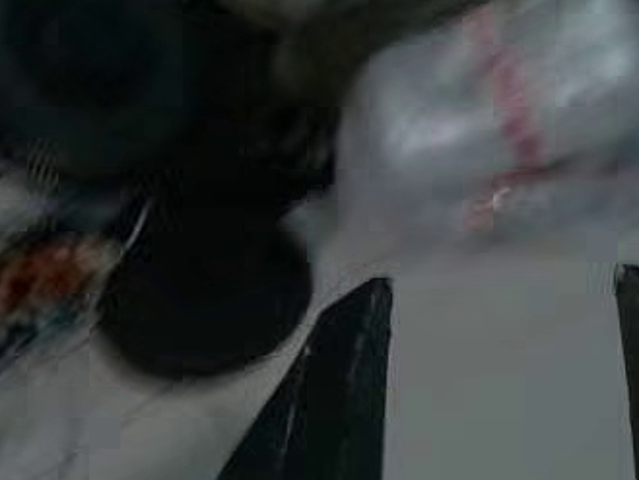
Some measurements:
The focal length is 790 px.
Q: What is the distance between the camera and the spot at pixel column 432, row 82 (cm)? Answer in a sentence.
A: The spot at pixel column 432, row 82 is at a depth of 107.4 cm.
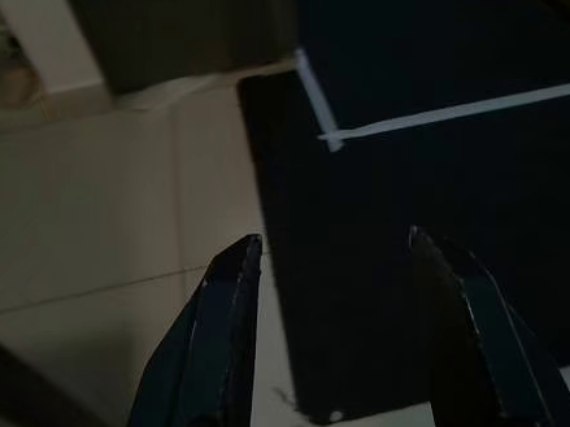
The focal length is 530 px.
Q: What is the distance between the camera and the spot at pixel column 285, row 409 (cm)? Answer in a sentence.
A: The spot at pixel column 285, row 409 is at a depth of 81.5 cm.
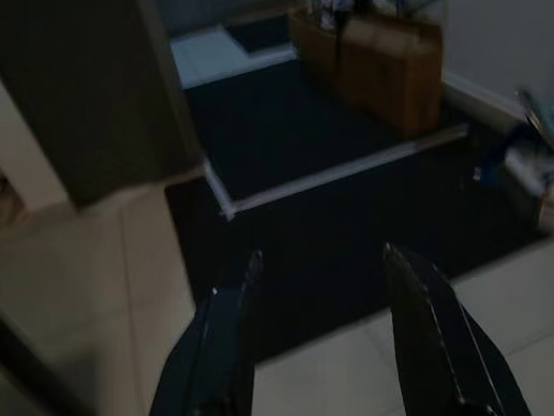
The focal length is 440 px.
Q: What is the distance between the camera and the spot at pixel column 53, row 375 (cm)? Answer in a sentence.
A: The spot at pixel column 53, row 375 is at a depth of 84.0 cm.
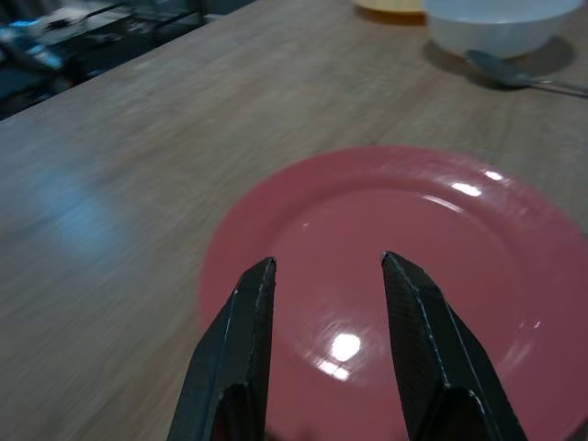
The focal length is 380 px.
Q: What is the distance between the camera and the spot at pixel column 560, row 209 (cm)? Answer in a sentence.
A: The spot at pixel column 560, row 209 is at a depth of 23.6 cm.
